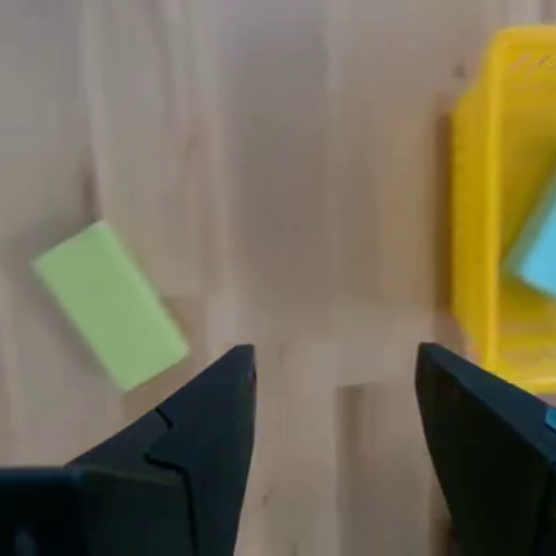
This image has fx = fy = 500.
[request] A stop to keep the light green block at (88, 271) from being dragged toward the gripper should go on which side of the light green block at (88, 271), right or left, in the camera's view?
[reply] right
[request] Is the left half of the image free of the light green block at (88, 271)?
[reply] no
